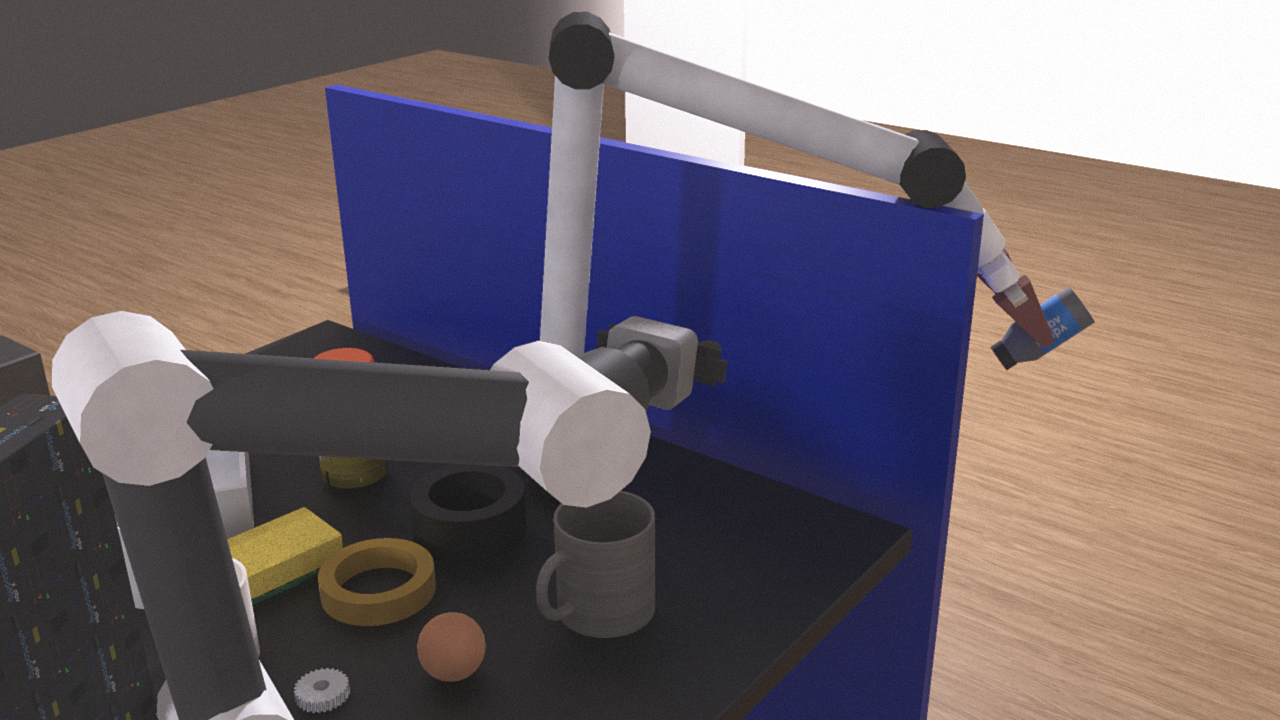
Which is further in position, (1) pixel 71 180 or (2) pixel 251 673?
(1) pixel 71 180

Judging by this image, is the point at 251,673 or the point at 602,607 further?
the point at 602,607

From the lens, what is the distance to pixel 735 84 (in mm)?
1153

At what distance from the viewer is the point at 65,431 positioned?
2.802 ft

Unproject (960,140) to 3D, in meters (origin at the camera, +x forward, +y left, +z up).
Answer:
(5.352, -1.369, 0.937)

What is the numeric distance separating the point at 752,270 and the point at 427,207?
498 mm

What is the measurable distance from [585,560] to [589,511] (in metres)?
0.08

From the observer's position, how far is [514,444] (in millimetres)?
763

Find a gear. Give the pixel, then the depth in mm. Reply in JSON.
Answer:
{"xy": [329, 693], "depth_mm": 1029}

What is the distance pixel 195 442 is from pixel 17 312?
3406mm

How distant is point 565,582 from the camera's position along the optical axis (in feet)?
3.62

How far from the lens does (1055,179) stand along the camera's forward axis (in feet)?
15.87

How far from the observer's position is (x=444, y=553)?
121.1 centimetres

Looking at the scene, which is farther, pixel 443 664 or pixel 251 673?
pixel 443 664

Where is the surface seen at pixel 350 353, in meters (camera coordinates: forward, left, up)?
(1.321, 0.305, 0.007)

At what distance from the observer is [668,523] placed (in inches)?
50.15

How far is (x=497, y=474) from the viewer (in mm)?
1271

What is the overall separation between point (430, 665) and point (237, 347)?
2.66 metres
